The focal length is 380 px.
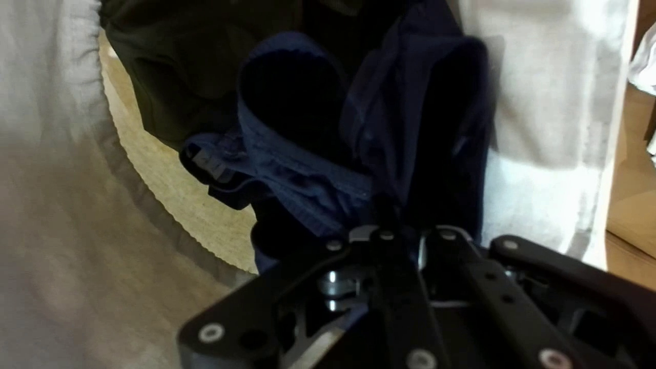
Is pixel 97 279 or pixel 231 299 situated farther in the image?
pixel 97 279

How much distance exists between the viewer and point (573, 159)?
143 mm

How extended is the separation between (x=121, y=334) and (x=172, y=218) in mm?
131

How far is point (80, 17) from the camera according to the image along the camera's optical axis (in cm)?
28.6

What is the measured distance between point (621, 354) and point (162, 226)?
0.320 m

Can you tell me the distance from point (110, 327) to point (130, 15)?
258 millimetres

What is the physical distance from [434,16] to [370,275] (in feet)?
0.381

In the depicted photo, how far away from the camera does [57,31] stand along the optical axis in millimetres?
264

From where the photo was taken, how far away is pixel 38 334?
0.185 metres

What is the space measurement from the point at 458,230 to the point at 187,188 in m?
0.334

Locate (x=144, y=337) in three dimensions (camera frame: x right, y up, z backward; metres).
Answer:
(-0.120, -0.099, -0.244)

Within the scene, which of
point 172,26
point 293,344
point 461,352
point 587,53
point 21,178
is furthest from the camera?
point 172,26

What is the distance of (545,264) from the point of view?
11.1 cm

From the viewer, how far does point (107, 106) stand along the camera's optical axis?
320 millimetres

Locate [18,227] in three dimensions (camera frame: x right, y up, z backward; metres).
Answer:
(-0.166, -0.023, -0.200)

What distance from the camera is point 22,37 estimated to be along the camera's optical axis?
0.228 metres

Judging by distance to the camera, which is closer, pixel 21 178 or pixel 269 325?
pixel 269 325

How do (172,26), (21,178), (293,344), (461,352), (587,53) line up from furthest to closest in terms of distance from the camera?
(172,26)
(21,178)
(587,53)
(293,344)
(461,352)

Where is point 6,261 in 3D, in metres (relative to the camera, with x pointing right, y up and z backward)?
(-0.159, -0.037, -0.185)

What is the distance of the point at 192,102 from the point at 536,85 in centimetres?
32.4

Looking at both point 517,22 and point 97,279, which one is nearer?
point 517,22

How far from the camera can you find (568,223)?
14.8 centimetres

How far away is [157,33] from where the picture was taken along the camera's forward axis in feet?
1.133
